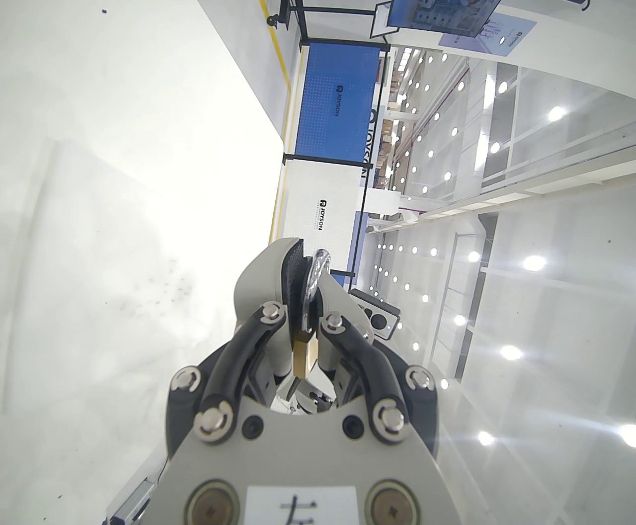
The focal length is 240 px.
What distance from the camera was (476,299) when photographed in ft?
17.033

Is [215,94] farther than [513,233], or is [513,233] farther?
[513,233]

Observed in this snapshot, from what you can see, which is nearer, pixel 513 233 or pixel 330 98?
pixel 330 98

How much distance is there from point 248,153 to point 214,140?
0.429 feet

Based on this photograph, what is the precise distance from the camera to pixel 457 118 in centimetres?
551.3

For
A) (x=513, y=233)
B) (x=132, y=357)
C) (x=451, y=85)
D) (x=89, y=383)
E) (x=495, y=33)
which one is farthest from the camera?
(x=451, y=85)

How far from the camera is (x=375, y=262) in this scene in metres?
7.970

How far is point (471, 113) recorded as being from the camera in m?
5.101

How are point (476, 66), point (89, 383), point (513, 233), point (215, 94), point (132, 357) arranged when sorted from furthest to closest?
point (476, 66)
point (513, 233)
point (215, 94)
point (132, 357)
point (89, 383)

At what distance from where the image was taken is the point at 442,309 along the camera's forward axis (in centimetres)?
592.3

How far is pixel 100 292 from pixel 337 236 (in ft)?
9.818

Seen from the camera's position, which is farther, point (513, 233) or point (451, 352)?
point (451, 352)

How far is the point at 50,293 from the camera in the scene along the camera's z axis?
16.2cm

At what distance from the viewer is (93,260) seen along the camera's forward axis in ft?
0.628

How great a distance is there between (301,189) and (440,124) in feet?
17.377

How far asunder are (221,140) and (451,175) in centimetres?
684.9

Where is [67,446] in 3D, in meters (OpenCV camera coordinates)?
(-0.220, 0.167, 0.191)

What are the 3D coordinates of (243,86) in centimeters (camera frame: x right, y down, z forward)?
(-11.0, -29.5, 38.6)

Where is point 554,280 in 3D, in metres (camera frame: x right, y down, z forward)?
(3.942, 0.294, 3.563)

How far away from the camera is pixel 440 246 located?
610.7cm

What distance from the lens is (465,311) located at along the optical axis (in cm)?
531.5

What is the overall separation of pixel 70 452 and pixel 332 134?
10.950ft

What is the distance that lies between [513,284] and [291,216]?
4.256 metres
